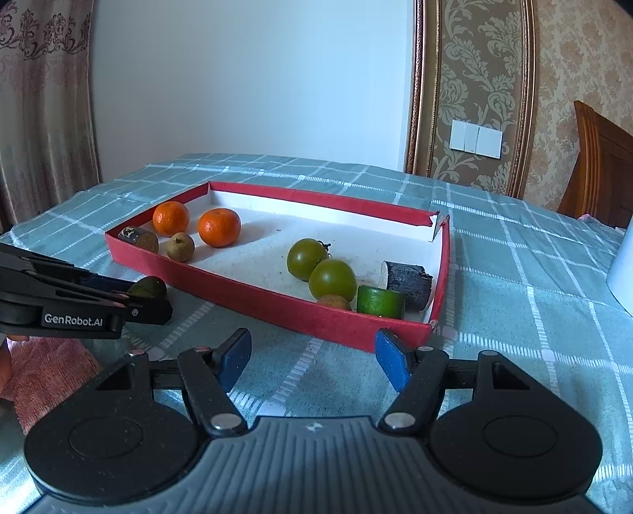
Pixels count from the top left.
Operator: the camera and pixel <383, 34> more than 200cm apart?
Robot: nope
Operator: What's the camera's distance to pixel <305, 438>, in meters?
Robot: 0.051m
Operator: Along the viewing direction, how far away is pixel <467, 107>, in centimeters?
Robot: 68.7cm
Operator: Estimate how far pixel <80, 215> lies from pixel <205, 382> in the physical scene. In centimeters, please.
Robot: 50.8cm
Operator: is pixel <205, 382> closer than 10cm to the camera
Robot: yep
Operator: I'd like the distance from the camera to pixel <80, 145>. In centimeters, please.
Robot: 87.3cm
